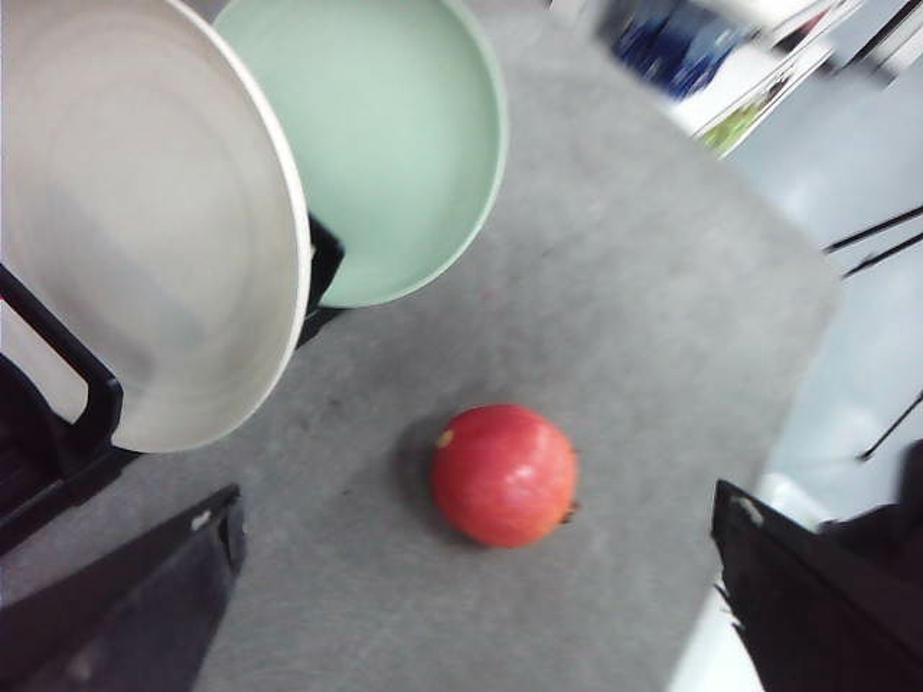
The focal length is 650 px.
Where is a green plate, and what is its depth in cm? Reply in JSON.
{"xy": [382, 90], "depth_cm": 40.2}
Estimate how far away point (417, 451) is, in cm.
40.7
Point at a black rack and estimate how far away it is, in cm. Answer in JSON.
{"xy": [59, 462], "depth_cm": 29.9}
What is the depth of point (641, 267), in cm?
61.4
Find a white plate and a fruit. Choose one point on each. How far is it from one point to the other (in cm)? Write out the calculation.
White plate: at (155, 215), depth ≈ 30.0 cm
Fruit: at (505, 469), depth ≈ 34.6 cm
Offset in the image plane ≈ 20.4 cm
Depth offset = 34.6 − 30.0 = 4.6 cm
Total distance = √(offset in the image plane² + depth offset²) = √(20.4² + 4.6²) = 20.9 cm
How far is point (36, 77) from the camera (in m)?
0.29
